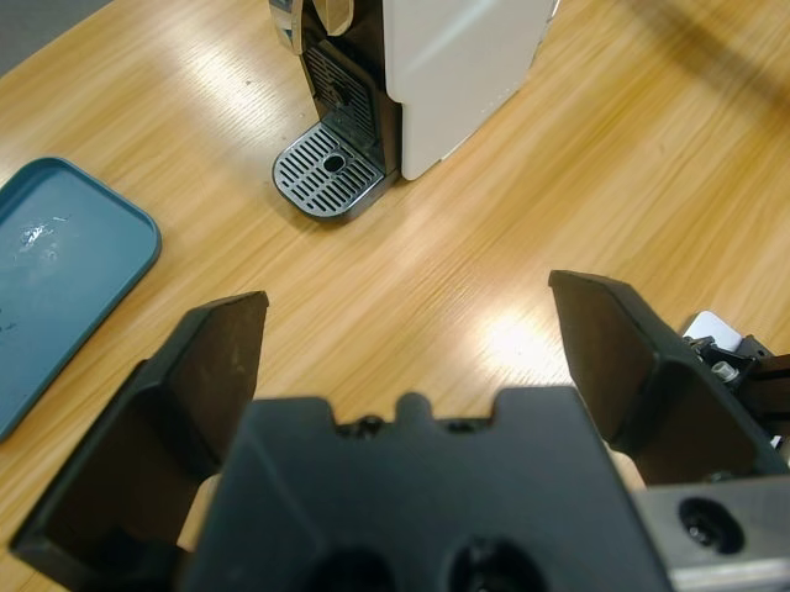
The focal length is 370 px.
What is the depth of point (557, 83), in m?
0.387
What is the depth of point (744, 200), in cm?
35.8
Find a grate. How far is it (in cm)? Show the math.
Location: (325, 178)
Endpoints: (293, 145), (354, 205)
Size in pixels = √((354 - 293)² + (205 - 145)²) = 86 px
True size ≈ 7.9 cm
Depth = focal length × true size / size in pixels = 370 × 7.9 / 86 = 34.0 cm
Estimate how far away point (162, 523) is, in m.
0.077
